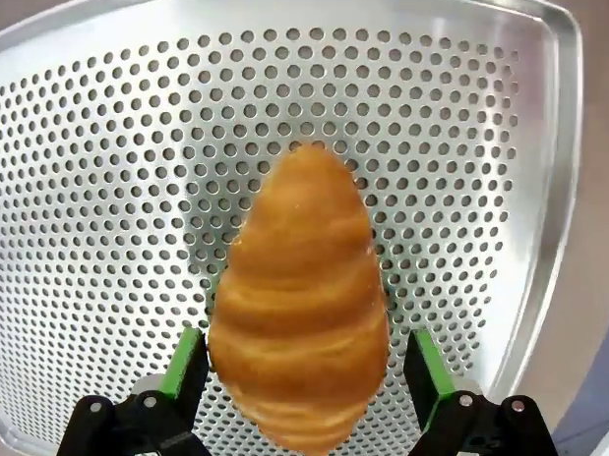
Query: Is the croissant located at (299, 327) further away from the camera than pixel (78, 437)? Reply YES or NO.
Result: YES.
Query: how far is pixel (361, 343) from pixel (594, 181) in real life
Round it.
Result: ~14 centimetres.
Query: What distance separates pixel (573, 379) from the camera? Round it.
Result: ~18 centimetres.
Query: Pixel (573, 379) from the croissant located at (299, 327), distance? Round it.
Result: ~22 centimetres.
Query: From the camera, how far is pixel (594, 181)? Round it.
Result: ~13 centimetres.
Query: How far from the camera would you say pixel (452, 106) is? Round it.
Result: ~12 centimetres.
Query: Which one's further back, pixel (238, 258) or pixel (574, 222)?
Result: Pixel (574, 222).
